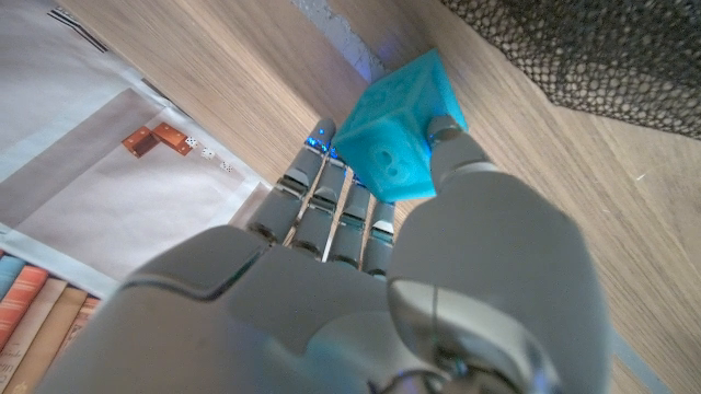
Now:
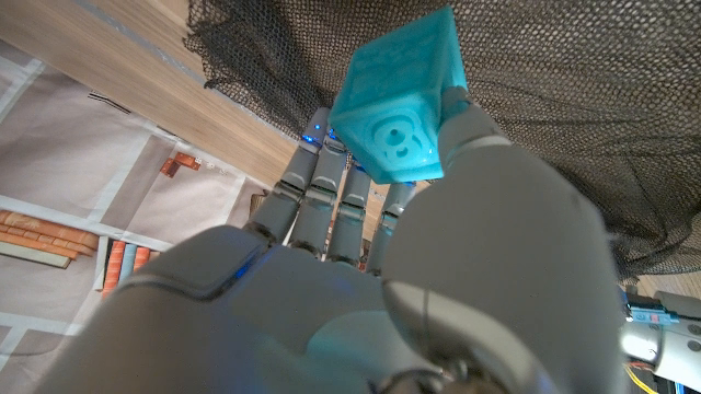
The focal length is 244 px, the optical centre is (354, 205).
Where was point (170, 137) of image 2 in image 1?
[157, 99]
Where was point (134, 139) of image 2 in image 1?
[95, 87]
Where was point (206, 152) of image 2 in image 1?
[207, 133]
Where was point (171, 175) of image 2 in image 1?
[138, 153]
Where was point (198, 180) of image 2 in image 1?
[182, 170]
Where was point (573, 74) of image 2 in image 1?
out of view
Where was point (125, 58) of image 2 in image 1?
out of view
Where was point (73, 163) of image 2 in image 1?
out of view
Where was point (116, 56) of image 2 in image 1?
out of view
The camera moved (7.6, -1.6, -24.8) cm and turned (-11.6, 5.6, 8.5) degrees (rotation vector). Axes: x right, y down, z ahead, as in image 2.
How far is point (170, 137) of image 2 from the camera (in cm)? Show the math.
Match in image 1: (157, 99)
Lens distortion: small, but non-square pixels can throw off triangulation
Depth: about 51.8 cm
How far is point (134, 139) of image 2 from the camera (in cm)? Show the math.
Match in image 1: (95, 87)
Lens distortion: small, but non-square pixels can throw off triangulation
Depth: about 48.7 cm
